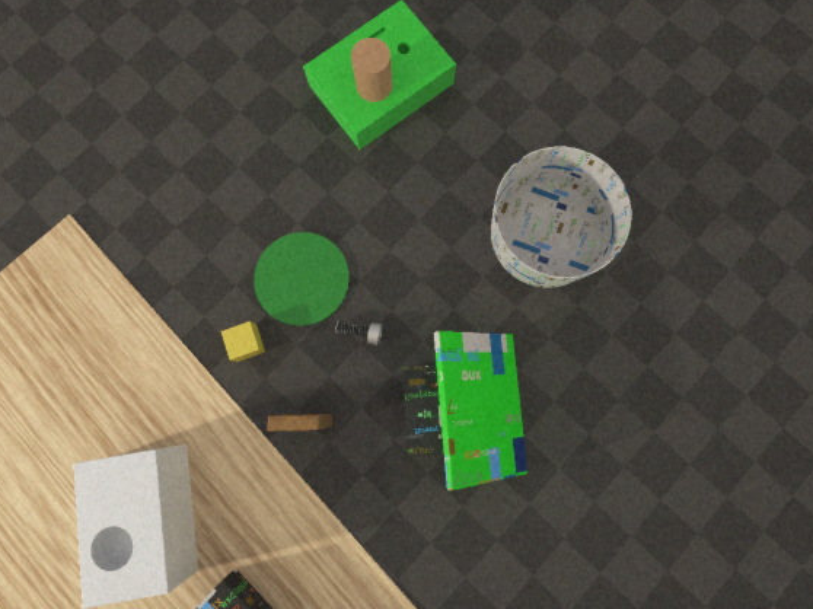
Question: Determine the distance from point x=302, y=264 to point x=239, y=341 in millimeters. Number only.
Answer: 88

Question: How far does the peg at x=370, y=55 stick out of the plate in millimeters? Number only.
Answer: 54

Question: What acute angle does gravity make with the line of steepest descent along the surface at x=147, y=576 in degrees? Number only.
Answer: 90

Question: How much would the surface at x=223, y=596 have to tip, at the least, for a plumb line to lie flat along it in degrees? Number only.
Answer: 89

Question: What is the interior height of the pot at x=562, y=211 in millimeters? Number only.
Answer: 70

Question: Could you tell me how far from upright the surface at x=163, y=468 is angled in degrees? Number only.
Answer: 1

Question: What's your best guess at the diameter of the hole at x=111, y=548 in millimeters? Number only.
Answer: 31

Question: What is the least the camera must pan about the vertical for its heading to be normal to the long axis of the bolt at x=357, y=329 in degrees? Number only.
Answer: 11

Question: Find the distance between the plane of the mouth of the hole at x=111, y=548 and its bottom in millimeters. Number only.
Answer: 19

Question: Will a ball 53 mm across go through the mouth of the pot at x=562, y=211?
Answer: Yes.

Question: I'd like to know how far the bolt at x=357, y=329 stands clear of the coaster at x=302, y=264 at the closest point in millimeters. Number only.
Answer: 10

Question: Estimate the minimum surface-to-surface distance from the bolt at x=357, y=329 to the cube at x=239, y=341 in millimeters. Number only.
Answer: 65

